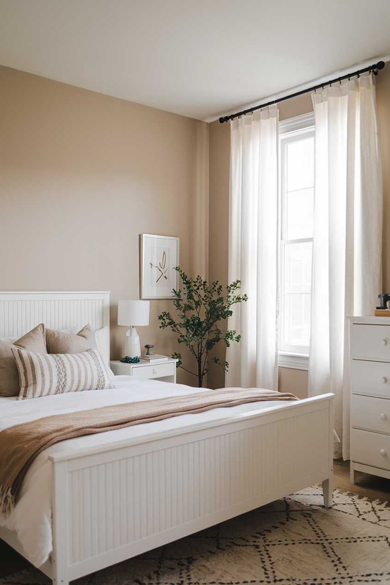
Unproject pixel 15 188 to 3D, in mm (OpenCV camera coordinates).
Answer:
(-1299, -754, 4054)

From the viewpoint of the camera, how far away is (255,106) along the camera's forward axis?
4847mm

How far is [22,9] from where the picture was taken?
3236mm

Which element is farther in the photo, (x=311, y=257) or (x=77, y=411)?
(x=311, y=257)

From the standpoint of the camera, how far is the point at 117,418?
2.56 m

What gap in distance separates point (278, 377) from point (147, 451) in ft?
8.27

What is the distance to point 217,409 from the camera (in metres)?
2.83

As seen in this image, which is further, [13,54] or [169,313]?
[169,313]

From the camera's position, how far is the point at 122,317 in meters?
4.37

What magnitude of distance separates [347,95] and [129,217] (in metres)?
1.98

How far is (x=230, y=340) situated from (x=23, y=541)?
3005 millimetres

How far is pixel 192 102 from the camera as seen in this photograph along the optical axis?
15.7 feet

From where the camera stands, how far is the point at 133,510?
2.19 m

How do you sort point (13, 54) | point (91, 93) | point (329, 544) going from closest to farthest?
point (329, 544) → point (13, 54) → point (91, 93)

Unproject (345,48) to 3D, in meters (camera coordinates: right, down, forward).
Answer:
(1.00, -1.62, 3.71)

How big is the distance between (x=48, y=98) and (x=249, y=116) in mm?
1687

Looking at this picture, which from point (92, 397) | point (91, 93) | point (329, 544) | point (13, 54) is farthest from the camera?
point (91, 93)

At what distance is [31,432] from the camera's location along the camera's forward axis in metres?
2.33

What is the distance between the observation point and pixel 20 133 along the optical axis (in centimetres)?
409

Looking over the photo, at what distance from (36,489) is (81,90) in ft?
11.0

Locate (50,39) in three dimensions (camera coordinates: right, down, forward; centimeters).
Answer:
(-92, -162, 360)

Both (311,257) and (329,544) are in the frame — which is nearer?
(329,544)

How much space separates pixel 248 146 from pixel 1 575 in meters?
3.75
